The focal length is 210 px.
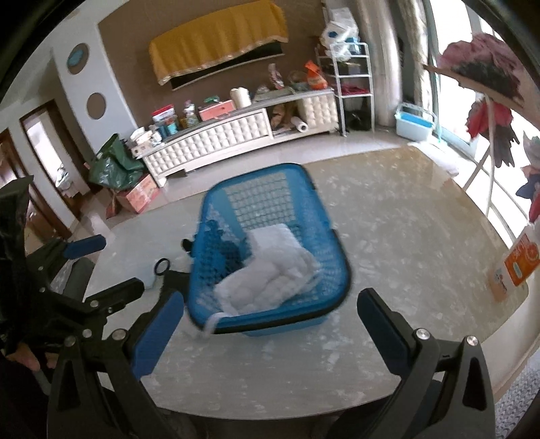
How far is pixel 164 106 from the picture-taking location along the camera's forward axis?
4.699 ft

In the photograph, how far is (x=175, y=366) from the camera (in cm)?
27.2

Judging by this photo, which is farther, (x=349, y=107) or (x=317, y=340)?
(x=349, y=107)

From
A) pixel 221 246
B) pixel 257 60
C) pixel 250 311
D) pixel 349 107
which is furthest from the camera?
pixel 349 107

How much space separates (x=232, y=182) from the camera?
0.35 metres

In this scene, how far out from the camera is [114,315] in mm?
367

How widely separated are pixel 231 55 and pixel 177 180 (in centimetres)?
116.3

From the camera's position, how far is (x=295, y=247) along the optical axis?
0.31m

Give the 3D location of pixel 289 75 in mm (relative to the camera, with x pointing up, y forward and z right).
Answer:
(1286, 1346, 151)

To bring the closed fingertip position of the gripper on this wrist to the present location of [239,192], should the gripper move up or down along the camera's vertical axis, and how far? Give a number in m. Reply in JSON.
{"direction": "up", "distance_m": 0.106}

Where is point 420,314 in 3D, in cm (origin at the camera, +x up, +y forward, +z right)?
(-12.7, 23.6, 22.8)

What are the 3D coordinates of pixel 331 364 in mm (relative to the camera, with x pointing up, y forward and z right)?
(-183, 232, 84)

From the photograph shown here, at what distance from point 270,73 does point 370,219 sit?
57.58 inches

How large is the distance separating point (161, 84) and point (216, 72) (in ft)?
1.56

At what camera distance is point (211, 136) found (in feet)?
4.68

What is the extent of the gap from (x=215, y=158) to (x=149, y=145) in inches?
22.83

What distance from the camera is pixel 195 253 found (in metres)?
0.25

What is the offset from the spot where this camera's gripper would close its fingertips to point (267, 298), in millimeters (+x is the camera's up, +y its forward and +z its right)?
(-53, 138, -6)

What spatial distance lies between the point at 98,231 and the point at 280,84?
2.15 metres

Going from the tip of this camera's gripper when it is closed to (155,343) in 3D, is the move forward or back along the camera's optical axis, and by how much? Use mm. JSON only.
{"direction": "back", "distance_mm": 61}

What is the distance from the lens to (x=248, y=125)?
1421mm

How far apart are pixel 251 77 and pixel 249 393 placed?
190.1cm

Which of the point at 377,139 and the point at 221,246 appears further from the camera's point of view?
the point at 377,139

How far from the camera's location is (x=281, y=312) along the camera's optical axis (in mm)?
180

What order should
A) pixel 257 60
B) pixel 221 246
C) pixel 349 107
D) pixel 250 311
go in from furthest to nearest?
pixel 349 107 > pixel 257 60 > pixel 221 246 > pixel 250 311

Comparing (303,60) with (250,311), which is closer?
(250,311)

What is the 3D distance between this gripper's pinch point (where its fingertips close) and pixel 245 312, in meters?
0.15
